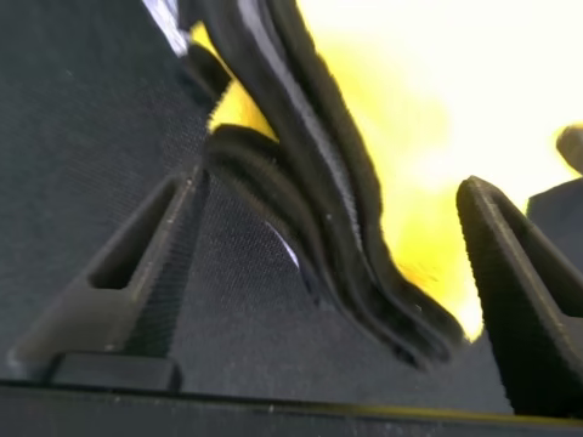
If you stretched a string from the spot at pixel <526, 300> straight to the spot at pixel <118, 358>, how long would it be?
8.3 centimeters
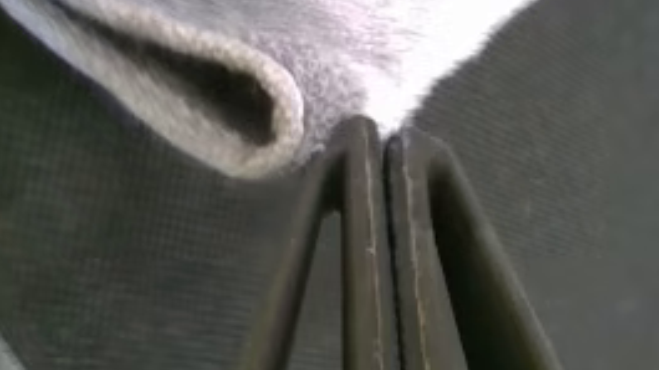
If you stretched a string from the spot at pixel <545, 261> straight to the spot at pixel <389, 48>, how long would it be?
8.4 centimeters
